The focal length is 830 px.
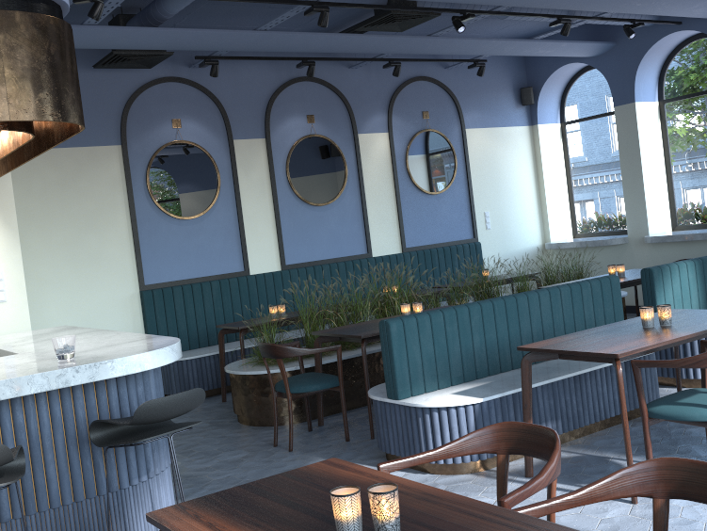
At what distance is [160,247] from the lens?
8.78 m

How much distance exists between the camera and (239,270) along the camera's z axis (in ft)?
30.5

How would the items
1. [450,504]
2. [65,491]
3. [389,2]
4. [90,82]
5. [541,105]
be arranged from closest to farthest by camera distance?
[450,504], [65,491], [389,2], [90,82], [541,105]

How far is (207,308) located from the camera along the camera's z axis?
8983 millimetres

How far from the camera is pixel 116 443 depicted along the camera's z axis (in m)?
3.43

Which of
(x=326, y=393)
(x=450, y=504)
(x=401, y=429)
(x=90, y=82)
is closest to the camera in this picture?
(x=450, y=504)

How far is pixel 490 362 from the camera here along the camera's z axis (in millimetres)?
5606

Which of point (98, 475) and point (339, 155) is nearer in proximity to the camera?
point (98, 475)

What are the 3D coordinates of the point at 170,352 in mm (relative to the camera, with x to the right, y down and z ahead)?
(-849, 405, 3852)

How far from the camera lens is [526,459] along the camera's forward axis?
4835 mm

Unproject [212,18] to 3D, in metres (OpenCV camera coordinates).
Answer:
(-1.48, -2.60, 8.70)

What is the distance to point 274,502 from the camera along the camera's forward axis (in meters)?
2.50

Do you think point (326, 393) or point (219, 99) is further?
point (219, 99)

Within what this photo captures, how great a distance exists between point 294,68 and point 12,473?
24.1 feet

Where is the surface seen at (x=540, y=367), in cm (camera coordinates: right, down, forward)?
(127, 69, 572)

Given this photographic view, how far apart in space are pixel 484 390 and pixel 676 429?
134cm

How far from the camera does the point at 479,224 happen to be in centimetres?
1140

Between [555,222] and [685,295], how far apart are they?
17.5 feet

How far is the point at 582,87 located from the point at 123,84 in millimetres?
6507

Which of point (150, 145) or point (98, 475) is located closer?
point (98, 475)

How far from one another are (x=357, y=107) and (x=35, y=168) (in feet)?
13.1

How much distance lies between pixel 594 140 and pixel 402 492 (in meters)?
10.2

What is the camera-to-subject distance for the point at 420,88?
428 inches
